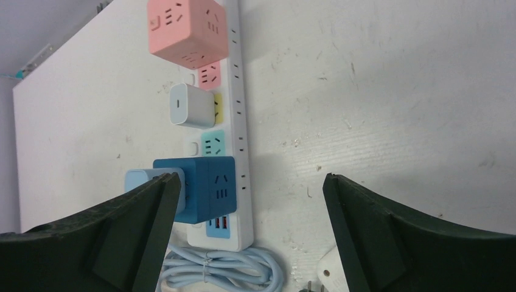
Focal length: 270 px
Q: If a tag for the gripper must sit beside it facing the teal outlet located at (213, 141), should it go on the gripper's left or right side?
A: Left.
Q: Sweeping your gaze down the frame from its upper edge, which would you notice first, the pink cube located at (187, 24) or the white power strip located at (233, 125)?
A: The pink cube.
Q: If the items were listed from top to bottom as they appear in the image, would the white power strip come before the pink cube located at (187, 24)?
A: No.
